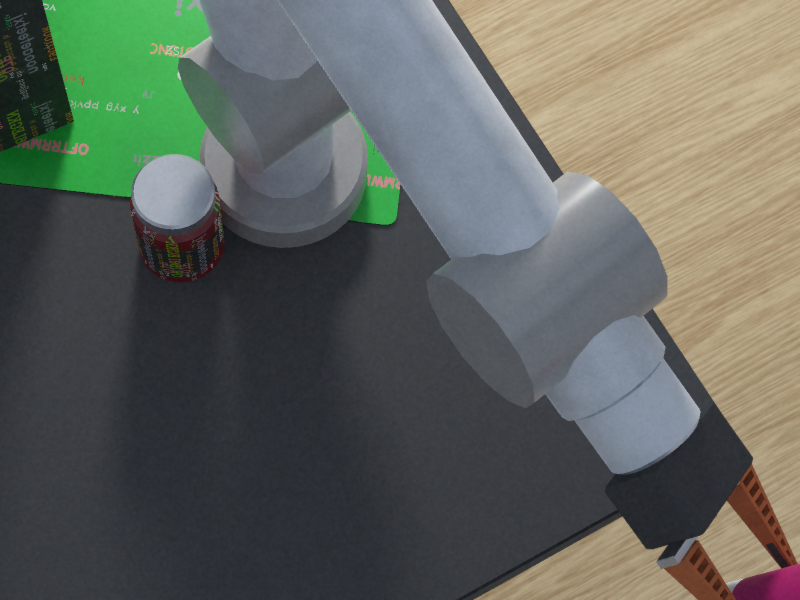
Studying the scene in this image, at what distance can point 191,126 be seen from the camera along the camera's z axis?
56.68 inches

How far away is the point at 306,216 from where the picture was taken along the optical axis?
4.516 ft

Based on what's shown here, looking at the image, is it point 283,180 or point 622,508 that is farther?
point 283,180

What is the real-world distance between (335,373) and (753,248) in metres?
1.045

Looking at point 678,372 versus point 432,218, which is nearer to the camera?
point 432,218

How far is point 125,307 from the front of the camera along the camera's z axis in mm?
1383

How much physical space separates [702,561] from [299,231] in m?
0.431

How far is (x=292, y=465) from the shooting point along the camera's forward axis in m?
1.342

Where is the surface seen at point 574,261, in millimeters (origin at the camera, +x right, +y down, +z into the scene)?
(99, -22, 1048)

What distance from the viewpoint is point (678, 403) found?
108.5 centimetres

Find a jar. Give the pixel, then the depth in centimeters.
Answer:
(177, 218), 130.3 centimeters

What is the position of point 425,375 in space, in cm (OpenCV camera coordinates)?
(1.9, 5.6, 137.2)

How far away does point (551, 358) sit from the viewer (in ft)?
3.439

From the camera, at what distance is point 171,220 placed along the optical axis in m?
1.302

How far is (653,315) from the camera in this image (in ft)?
4.586

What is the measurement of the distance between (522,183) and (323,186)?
14.02 inches

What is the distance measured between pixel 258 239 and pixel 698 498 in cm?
44.9

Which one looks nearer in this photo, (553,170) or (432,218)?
(432,218)
